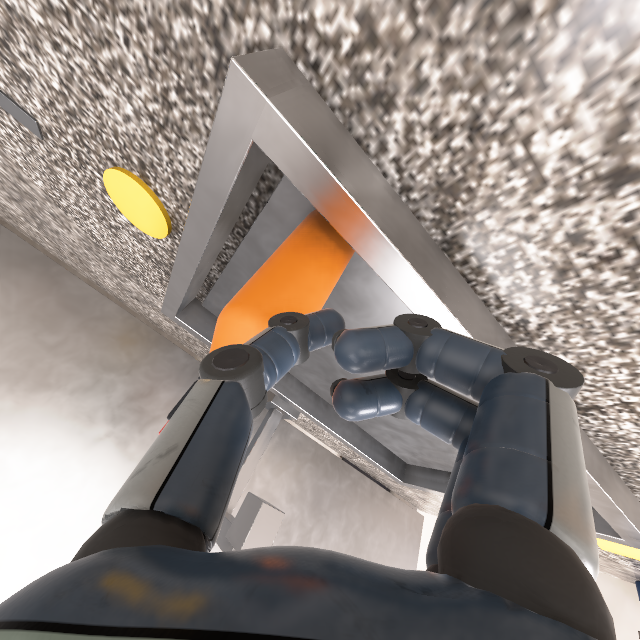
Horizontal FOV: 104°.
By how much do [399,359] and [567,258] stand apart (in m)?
0.22

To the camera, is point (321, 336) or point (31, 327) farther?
point (31, 327)

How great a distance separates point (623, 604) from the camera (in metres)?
2.36

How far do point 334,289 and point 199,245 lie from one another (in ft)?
0.55

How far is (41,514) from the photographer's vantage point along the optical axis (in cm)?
55.1

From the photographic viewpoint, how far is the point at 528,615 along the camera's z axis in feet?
0.09

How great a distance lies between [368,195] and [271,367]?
157 mm

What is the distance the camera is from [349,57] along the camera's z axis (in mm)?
168

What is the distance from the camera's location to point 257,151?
19.7 centimetres

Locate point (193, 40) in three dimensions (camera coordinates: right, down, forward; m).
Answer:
(-0.100, -0.221, 0.198)

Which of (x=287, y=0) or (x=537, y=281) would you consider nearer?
(x=287, y=0)

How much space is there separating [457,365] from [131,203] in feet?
1.55

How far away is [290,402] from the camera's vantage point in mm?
598

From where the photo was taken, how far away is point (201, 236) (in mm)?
277

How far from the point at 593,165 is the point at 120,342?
0.94 metres

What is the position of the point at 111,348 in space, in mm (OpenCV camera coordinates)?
(-584, 80, 701)

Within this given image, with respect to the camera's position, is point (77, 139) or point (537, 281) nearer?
point (537, 281)

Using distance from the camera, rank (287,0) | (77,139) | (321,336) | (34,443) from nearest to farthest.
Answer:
(321,336), (287,0), (77,139), (34,443)

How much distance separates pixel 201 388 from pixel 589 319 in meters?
0.32

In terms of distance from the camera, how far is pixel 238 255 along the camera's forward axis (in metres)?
0.35

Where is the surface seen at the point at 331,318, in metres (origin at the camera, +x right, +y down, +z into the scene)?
(0.005, -0.001, 0.117)

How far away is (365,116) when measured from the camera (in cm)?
18.8

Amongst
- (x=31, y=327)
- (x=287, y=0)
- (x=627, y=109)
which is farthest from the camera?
(x=31, y=327)
